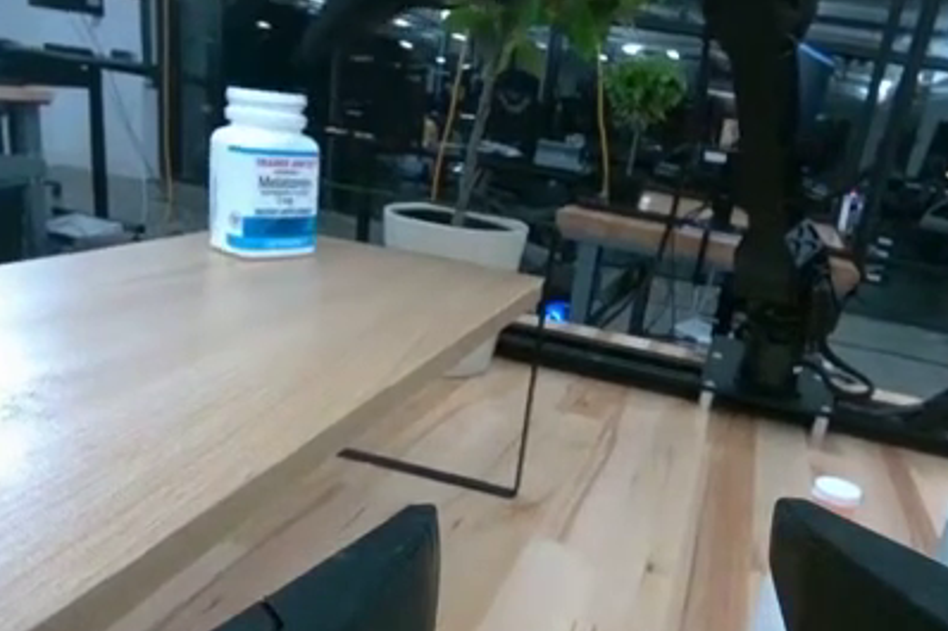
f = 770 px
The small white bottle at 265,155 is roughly 2 in across.
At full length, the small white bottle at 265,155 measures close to 3 in.
